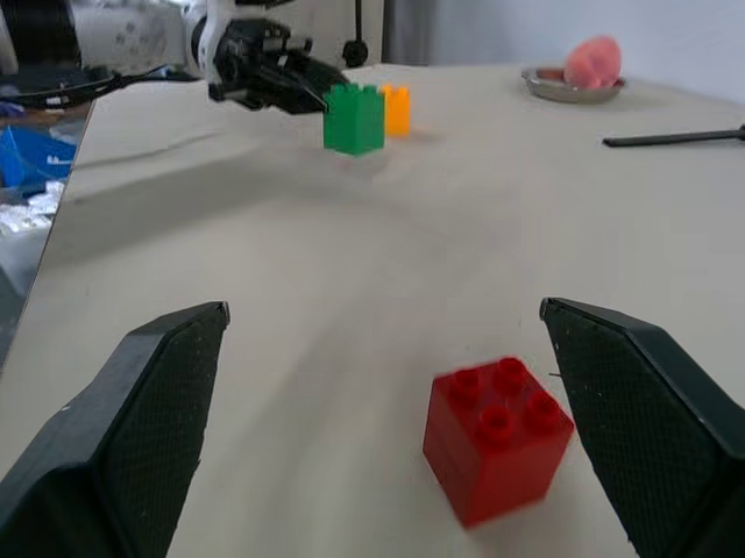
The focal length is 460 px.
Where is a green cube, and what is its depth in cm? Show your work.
Location: (355, 115)
Opposite edges: (354, 84), (354, 155)
Span in the image = 155 − 84 = 71 px
Real span ≈ 5.4 cm
Distance = focal length × real span / span in the image = 460 × 5.4 / 71 = 35.0 cm
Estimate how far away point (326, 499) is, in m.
0.150
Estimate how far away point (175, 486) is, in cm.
7.2
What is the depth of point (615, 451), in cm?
7.5
